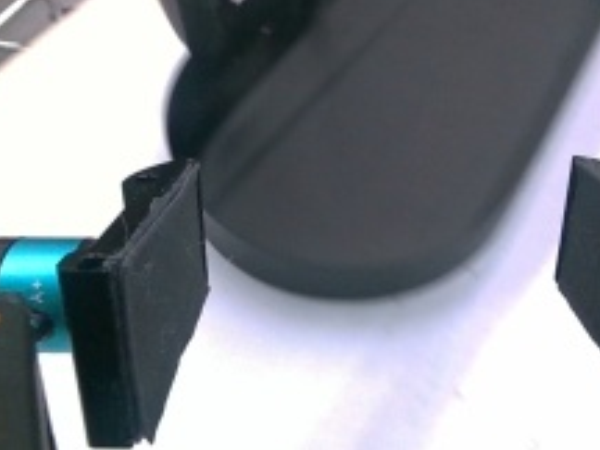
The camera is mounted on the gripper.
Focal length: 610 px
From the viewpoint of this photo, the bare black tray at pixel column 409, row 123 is 11 in away.
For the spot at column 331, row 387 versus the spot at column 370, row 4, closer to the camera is the spot at column 331, row 387.
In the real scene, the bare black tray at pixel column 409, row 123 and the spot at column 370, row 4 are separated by 4 in, point to point.
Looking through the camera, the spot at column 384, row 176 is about 10 in away.
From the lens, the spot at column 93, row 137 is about 11 in away.
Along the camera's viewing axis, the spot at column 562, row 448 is 8 in out.
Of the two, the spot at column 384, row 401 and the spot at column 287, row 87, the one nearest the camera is the spot at column 384, row 401.
